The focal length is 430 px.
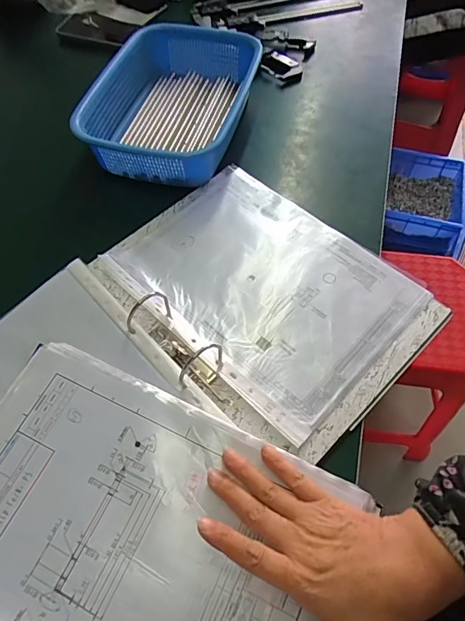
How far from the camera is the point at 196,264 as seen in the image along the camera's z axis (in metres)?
0.51

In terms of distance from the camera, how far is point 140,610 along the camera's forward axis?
0.30 meters

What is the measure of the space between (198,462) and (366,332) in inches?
8.89

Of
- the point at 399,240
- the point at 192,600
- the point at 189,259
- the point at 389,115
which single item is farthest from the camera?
the point at 399,240

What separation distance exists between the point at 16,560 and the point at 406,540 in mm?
274

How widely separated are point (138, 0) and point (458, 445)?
1275 millimetres

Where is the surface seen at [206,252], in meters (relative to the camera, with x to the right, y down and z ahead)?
(-0.032, -0.071, 0.519)

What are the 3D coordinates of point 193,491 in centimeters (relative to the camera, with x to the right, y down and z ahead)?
(-3.0, 14.0, 33.0)

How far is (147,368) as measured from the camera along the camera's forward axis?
41.0 centimetres

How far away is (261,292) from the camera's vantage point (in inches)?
19.18

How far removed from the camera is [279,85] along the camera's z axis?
2.291 feet

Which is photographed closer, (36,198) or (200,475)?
(200,475)

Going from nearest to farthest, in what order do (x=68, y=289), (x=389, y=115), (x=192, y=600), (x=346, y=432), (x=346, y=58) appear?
(x=192, y=600)
(x=346, y=432)
(x=68, y=289)
(x=389, y=115)
(x=346, y=58)

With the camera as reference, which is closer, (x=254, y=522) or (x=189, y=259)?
(x=254, y=522)

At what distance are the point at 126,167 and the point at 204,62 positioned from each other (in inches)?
9.64

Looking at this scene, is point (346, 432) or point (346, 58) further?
point (346, 58)

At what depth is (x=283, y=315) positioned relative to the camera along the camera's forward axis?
1.546ft

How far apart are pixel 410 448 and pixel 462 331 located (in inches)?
15.05

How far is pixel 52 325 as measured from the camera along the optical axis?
1.426 feet

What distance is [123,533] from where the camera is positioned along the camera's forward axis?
319 mm

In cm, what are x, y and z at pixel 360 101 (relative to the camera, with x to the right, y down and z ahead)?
(20.0, -32.7, 66.8)

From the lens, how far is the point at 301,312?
0.47 meters

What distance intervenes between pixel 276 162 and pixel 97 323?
34.4cm
